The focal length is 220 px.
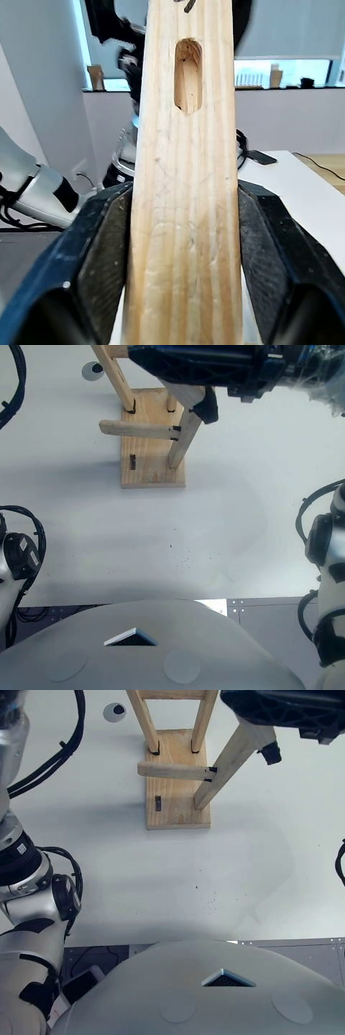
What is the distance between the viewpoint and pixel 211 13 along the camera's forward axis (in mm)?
103

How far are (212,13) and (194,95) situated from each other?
0.040 m

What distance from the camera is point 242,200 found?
7.8cm

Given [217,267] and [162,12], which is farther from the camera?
[162,12]

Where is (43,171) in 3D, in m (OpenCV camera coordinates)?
(-0.188, -0.001, 0.326)

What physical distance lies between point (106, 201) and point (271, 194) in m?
0.054

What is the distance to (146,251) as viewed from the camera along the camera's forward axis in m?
0.074

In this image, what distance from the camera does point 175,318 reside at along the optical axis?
69 millimetres

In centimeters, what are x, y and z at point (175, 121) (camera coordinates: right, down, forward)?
(0.1, -2.1, 9.0)

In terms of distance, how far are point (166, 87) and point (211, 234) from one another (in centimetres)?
6.3

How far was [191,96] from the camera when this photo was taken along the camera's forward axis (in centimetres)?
9.9

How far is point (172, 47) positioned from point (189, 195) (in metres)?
0.067

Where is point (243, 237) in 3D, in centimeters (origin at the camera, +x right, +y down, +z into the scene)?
(2.5, 2.3, 7.5)

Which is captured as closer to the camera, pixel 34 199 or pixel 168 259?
pixel 168 259

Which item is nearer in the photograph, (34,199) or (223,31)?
(223,31)

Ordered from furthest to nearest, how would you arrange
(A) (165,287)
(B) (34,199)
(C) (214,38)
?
(B) (34,199) → (C) (214,38) → (A) (165,287)

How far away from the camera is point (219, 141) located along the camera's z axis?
0.286 ft

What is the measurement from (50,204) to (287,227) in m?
0.331

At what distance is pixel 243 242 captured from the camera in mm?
75

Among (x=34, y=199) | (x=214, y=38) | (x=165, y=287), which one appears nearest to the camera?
(x=165, y=287)

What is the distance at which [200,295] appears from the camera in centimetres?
7.0

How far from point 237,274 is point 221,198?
26mm

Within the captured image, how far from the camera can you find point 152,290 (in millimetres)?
71
